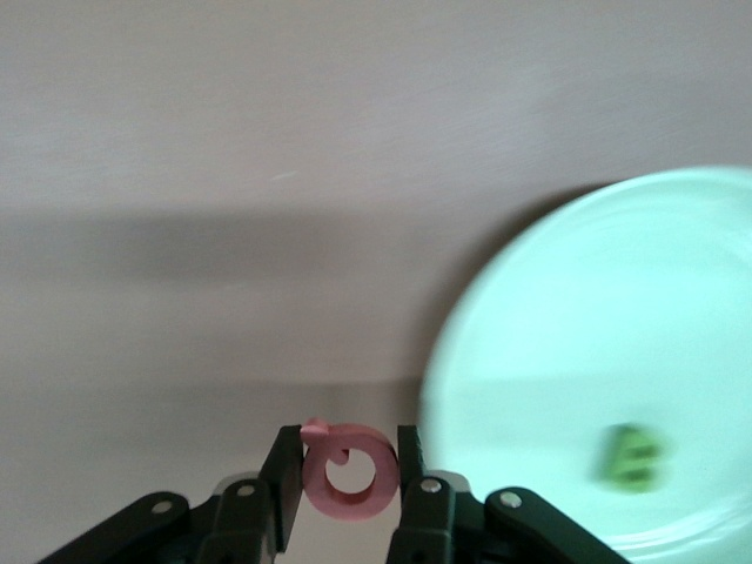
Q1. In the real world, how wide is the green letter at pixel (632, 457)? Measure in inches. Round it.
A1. 1 in

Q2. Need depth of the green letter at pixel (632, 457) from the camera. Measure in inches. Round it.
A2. 8 in

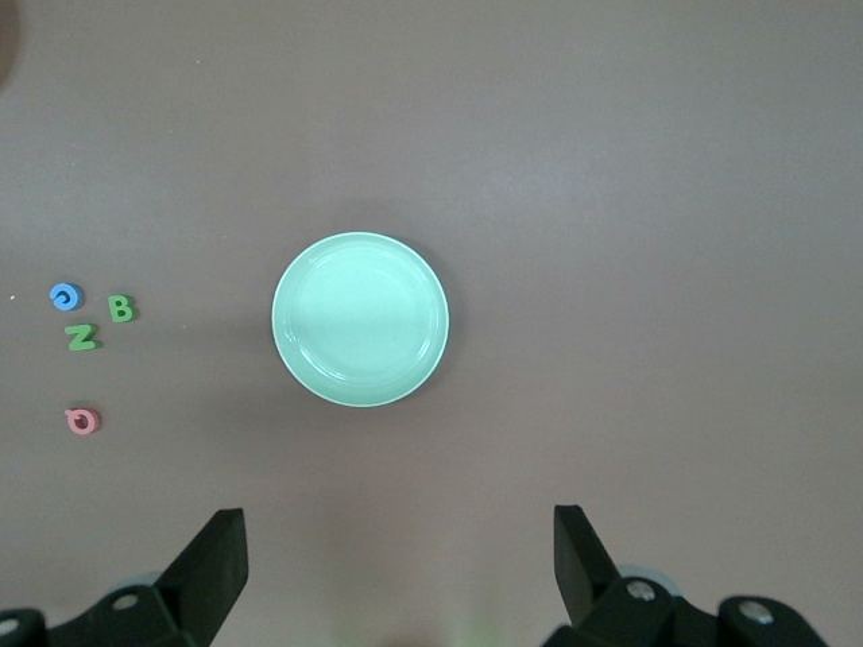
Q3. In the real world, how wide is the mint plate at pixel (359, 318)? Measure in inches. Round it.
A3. 8 in

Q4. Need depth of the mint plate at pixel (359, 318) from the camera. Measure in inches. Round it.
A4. 24 in

